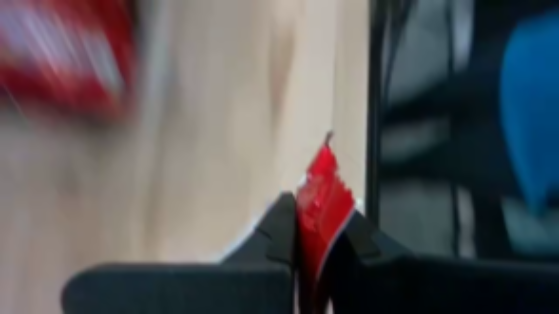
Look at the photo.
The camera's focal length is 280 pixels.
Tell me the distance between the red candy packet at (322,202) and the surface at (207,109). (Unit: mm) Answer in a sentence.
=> The red candy packet at (322,202) and the surface at (207,109) sit about 194 mm from each other.
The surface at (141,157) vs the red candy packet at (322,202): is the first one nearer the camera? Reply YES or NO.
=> NO
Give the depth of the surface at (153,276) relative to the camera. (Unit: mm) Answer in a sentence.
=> The surface at (153,276) has a depth from the camera of 35 mm.
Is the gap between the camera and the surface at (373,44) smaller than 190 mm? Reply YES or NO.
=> NO
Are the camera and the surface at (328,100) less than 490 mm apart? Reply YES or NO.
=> YES
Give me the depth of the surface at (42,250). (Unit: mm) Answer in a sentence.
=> By my estimate, the surface at (42,250) is 189 mm from the camera.
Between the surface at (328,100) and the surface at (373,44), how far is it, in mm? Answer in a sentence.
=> The 3D distance between the surface at (373,44) and the surface at (328,100) comes to 110 mm.
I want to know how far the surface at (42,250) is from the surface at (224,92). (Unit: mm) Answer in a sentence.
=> The actual distance between the surface at (42,250) and the surface at (224,92) is close to 179 mm.
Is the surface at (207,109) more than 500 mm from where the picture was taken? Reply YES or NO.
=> NO
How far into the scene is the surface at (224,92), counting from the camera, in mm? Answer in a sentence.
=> Seen from the camera, the surface at (224,92) lies at a depth of 259 mm.
